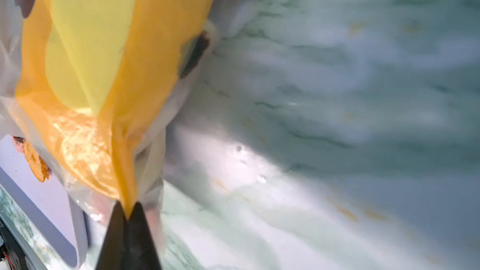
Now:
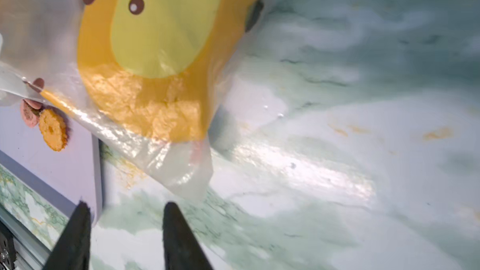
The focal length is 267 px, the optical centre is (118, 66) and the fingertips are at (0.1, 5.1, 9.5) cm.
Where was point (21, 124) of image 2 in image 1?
[13, 148]
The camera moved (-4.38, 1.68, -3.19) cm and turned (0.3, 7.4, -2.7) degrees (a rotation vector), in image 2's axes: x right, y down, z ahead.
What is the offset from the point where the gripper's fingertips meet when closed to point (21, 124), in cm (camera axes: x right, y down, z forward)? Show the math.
Match in image 1: (13, 148)
Lens distortion: small
Corrected for the turn = (13, 148) rotated by (-0.3, -7.4, 2.7) degrees = (-34, 149)
Shift in x = -34 - 21 = -55 px
Pixels from centre = -34 - 118 = -152 px
Depth = (focal length * move right - pixels from centre * move ahead) / shift = (267 * (-4.38) - (-152) * (-3.19)) / (-55) = (-1169.46 - 484.88) / (-55) = -1654.34 / (-55) = 30.1 cm
Right of the camera ≈ -11.0 cm
Down from the camera ≈ 6.1 cm
Offset = (right, down, depth) - fingertips = (-11.0, 6.1, 30.1) - (0.1, 5.1, 9.5) = (-11.1, 1.0, 20.6) cm
Between the fingers? no
